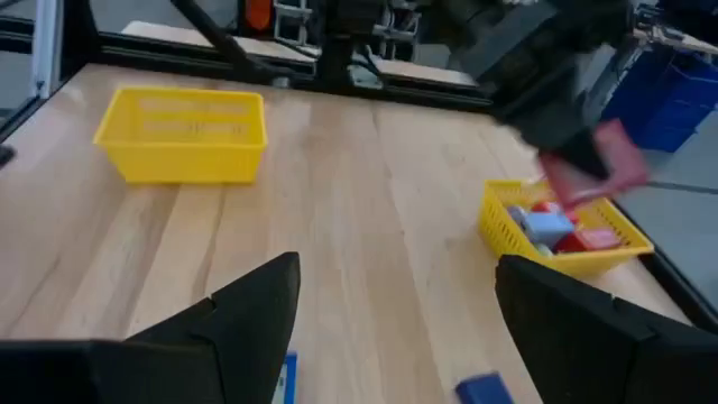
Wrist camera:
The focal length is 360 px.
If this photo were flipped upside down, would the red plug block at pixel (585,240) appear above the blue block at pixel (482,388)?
no
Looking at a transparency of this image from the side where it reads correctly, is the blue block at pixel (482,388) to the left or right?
right
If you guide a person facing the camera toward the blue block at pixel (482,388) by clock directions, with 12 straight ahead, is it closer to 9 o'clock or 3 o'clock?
9 o'clock
